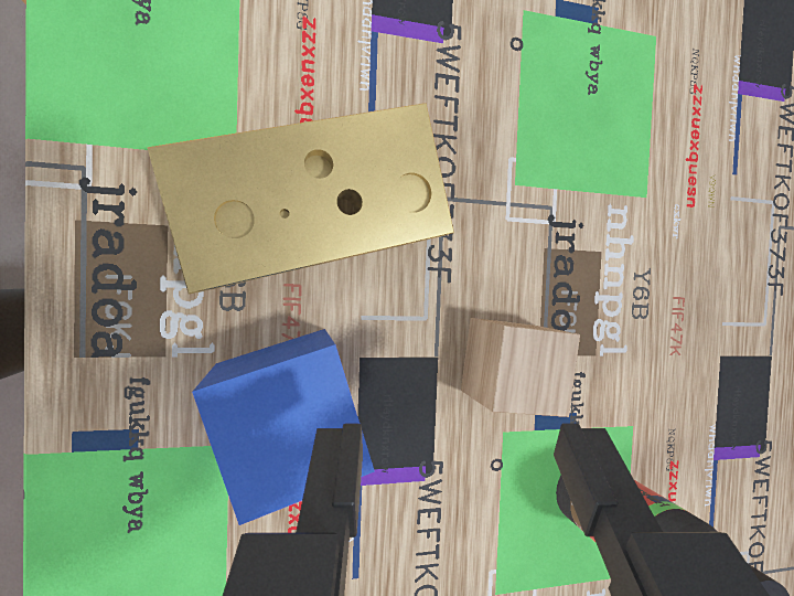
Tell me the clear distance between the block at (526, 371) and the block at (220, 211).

~5.0 centimeters.

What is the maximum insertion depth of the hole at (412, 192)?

~0.4 centimeters.

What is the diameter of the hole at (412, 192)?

~1.9 centimeters.

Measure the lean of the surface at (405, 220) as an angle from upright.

~90°.

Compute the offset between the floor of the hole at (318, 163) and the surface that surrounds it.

~1.1 centimeters.

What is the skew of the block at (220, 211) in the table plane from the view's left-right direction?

~13°.

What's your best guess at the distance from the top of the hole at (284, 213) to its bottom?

~0.7 centimeters.

